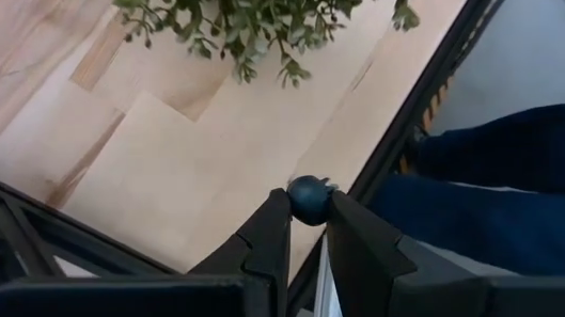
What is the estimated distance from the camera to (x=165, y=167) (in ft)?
0.862

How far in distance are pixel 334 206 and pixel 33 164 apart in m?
0.235

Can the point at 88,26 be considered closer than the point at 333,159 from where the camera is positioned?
Yes

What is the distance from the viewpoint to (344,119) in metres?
0.299

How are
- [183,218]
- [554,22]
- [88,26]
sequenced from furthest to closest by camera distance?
[554,22]
[183,218]
[88,26]

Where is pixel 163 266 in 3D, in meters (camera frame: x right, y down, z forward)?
(-0.092, 0.083, 0.269)

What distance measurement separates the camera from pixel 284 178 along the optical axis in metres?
0.290

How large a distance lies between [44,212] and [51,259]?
66mm

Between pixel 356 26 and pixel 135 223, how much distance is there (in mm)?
240

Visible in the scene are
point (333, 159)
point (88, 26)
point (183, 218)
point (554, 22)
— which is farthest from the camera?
point (554, 22)

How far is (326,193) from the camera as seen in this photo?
0.108m

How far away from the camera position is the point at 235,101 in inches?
10.65

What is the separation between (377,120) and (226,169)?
0.140 metres

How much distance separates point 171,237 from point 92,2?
0.586 ft

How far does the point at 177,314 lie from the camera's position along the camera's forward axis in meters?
0.036

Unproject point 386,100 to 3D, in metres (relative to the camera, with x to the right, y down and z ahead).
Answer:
(0.093, -0.052, 0.308)

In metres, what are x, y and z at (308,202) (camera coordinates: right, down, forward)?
(0.008, 0.014, 0.109)

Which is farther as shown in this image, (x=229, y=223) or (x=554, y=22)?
(x=554, y=22)

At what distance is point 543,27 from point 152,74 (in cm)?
161.5

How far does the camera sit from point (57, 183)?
244 millimetres

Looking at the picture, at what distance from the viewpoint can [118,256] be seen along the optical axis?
9.87 inches

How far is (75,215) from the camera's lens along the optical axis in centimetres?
25.1

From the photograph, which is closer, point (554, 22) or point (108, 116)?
point (108, 116)
